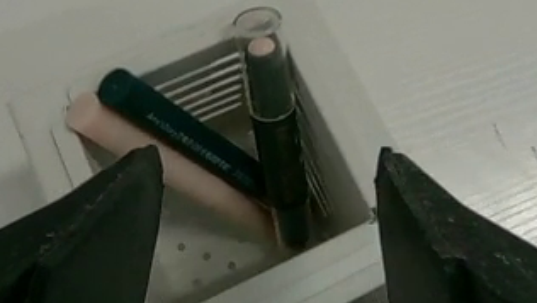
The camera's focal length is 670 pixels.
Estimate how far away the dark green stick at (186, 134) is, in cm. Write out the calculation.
True size ≈ 6.7 cm
Endpoints: (102, 78), (264, 186)
Size in the image = √((264 − 102)² + (186 − 78)²) = 195 px
Distance from the camera = focal length × true size / size in the image = 670 × 6.7 / 195 = 23.0 cm
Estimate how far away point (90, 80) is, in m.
0.217
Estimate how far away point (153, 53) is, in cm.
22.2
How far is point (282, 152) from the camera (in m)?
0.225
